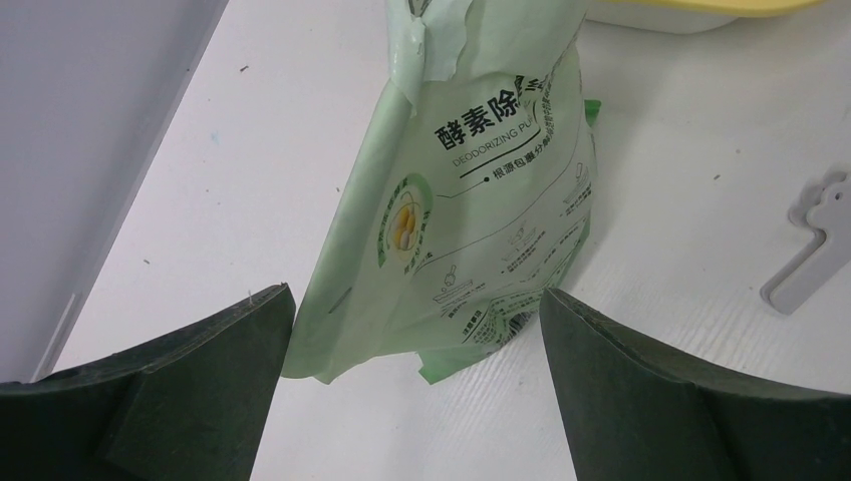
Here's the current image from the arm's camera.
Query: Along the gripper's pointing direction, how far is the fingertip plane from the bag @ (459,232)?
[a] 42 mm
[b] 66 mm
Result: b
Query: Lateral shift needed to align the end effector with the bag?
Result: 18 mm right
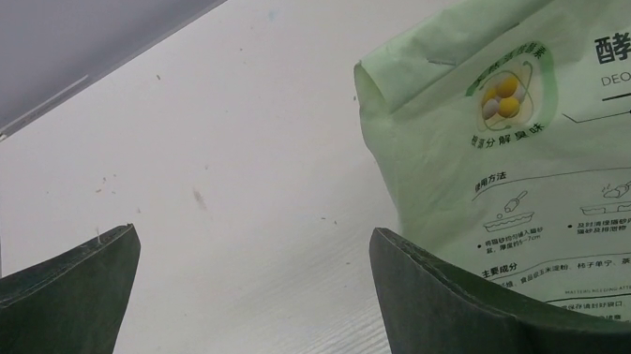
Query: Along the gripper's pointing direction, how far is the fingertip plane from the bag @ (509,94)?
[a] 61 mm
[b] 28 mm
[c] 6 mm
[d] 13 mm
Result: a
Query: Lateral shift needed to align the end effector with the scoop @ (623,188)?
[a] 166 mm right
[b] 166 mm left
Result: a
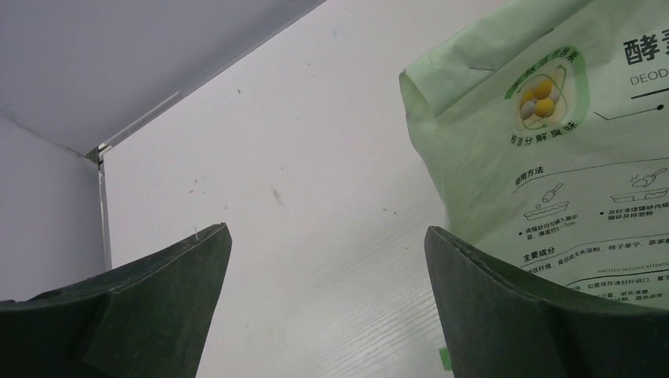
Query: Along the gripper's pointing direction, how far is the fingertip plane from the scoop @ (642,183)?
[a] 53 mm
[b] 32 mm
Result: b
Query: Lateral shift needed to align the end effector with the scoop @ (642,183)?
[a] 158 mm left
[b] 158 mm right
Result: b
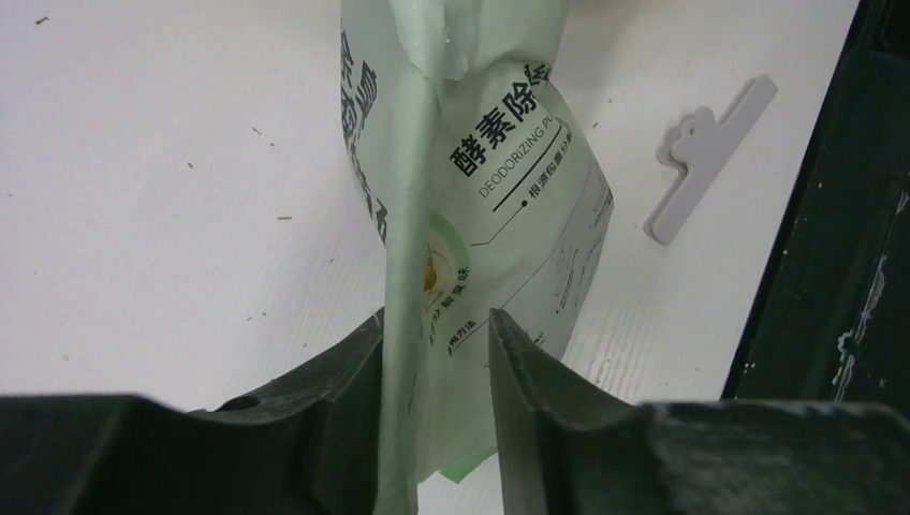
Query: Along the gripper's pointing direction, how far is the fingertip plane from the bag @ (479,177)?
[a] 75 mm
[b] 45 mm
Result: b
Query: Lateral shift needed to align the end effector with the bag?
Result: 10 mm right
